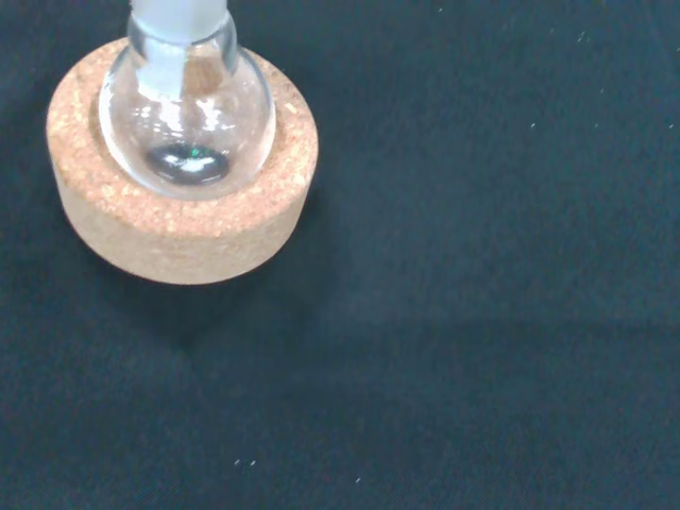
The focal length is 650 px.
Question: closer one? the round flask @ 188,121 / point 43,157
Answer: The round flask @ 188,121

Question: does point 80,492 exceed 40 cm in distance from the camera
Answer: No

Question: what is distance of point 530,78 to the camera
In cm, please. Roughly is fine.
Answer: Roughly 28 cm

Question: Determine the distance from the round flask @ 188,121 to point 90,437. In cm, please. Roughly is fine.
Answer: Roughly 9 cm

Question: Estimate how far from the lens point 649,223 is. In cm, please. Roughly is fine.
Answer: Roughly 25 cm

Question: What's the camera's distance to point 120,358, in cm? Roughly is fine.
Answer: Roughly 18 cm

